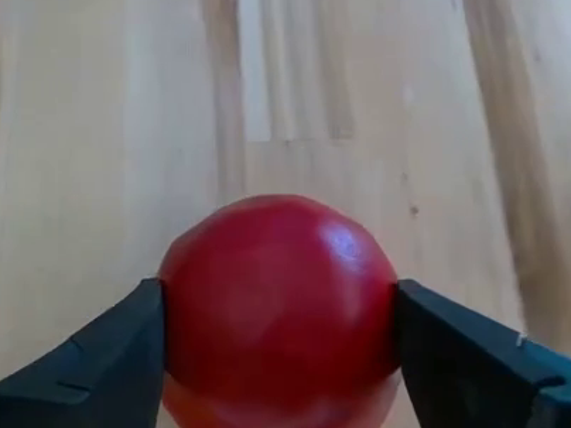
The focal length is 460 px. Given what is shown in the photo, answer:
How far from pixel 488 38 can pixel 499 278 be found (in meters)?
0.086

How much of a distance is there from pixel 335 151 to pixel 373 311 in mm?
71

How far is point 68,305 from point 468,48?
0.533ft

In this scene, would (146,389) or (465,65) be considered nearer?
(146,389)

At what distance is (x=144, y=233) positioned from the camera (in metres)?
0.147

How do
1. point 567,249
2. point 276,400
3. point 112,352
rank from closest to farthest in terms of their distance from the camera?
1. point 112,352
2. point 276,400
3. point 567,249

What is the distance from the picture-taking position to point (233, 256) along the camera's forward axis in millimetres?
98

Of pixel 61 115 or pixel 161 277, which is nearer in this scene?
pixel 161 277

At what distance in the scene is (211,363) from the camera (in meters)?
0.093

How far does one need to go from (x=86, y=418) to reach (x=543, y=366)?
0.064 m

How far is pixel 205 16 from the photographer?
0.546ft

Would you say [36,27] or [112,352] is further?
[36,27]

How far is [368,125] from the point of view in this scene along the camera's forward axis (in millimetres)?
160

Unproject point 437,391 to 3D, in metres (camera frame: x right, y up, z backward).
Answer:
(0.028, -0.034, -0.088)

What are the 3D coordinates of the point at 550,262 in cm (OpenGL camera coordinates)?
(8.4, -1.5, -15.3)

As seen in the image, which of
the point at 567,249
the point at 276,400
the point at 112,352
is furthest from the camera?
the point at 567,249

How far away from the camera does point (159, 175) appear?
0.151 meters

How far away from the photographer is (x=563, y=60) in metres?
0.170

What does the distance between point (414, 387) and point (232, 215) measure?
0.053 meters

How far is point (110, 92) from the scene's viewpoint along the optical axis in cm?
15.7

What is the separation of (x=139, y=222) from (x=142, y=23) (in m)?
0.075

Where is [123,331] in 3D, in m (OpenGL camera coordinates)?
(-0.027, -0.020, -0.074)

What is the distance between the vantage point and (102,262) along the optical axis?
14.4cm
